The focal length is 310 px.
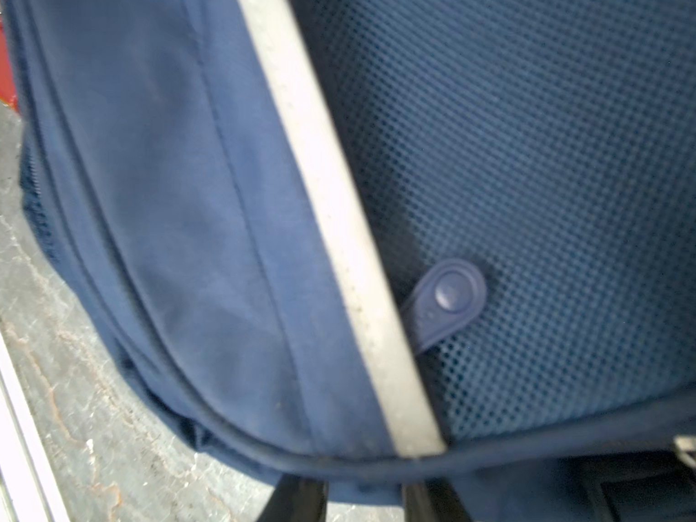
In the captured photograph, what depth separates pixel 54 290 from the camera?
0.780 ft

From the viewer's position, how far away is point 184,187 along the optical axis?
2.79 inches

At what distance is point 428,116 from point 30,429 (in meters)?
0.34

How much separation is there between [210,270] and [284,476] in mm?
47

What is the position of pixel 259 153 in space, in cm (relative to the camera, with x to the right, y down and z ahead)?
(-1.7, -2.0, 6.2)

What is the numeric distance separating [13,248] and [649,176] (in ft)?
1.20

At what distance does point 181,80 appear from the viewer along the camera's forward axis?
0.230 ft

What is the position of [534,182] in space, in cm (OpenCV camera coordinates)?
(3.5, -1.4, 5.6)

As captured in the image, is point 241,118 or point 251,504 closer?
point 241,118

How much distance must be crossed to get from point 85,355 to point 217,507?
5.34 inches

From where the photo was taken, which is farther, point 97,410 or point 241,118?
point 97,410

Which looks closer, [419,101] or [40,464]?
[419,101]

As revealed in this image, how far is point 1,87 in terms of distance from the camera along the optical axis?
0.23 metres

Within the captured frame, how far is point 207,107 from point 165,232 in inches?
1.08

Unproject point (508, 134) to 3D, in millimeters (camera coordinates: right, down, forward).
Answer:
(31, -23, 57)

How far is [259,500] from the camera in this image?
19.5 cm

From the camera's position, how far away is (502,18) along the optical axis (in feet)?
0.19

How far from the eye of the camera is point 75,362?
0.759 ft

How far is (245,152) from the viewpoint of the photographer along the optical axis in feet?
0.21

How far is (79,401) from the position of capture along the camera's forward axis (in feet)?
0.75

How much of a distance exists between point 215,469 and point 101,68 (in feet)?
0.70

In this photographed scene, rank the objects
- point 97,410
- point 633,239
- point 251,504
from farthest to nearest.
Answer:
point 97,410
point 251,504
point 633,239

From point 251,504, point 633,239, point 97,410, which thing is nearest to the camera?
point 633,239
